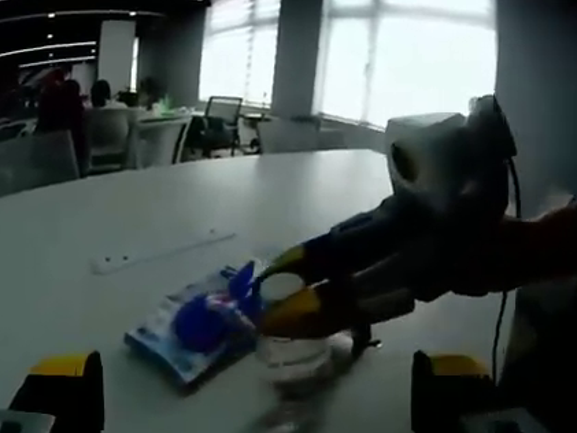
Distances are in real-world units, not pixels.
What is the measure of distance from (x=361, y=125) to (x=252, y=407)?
2609 mm

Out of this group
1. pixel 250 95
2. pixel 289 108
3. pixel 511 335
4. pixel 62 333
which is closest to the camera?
pixel 62 333

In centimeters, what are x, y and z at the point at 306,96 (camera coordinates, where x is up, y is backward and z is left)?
(128.0, -293.2, -19.8)

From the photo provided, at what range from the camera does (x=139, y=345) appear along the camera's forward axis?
307 mm

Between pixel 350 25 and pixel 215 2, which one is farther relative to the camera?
pixel 215 2

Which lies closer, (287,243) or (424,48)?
(287,243)

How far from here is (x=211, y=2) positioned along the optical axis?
3803mm

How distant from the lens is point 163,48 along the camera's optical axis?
4.420 m

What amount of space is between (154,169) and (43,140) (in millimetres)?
587

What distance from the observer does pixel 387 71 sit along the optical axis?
2246 mm

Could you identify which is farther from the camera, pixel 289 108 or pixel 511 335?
pixel 289 108

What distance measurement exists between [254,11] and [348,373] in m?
4.198

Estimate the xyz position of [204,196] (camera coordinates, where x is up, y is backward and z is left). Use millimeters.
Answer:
(53, -749, 221)

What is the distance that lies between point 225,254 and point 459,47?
2.280 m

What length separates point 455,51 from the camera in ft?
5.589

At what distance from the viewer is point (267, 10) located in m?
3.075

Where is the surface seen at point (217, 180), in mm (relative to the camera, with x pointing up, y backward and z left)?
(112, -873, 219)

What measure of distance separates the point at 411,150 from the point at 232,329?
0.300m

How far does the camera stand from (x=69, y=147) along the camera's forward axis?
3.215 ft

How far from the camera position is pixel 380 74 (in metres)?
2.309

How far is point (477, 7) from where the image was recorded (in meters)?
1.402

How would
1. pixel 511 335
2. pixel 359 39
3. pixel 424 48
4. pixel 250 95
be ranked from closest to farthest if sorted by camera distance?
1. pixel 511 335
2. pixel 424 48
3. pixel 359 39
4. pixel 250 95

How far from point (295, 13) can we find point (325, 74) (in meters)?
0.869
